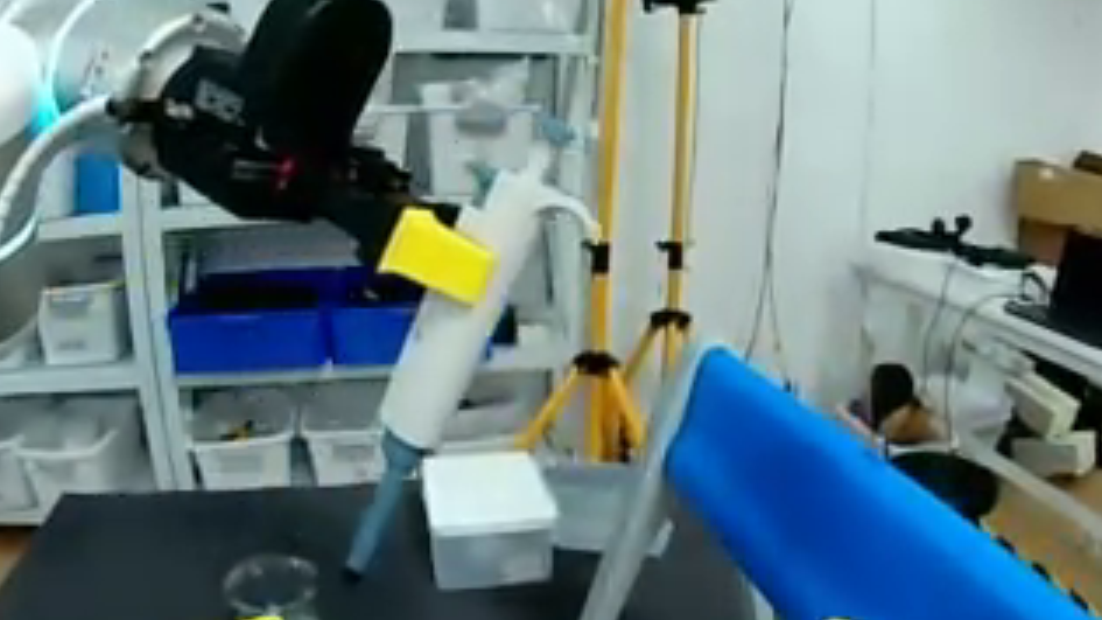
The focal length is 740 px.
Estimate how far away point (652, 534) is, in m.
0.386
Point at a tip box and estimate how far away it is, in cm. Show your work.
Location: (491, 520)
Edges: (427, 525), (556, 514)
Apparent size = √((556 − 427)² + (525 − 514)²) = 129 px
Actual size ≈ 10.6 cm
Depth = focal length × actual size ÷ apparent size = 740 × 10.6 ÷ 129 = 60.8 cm
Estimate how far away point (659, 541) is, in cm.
65.8
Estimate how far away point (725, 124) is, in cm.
242.5
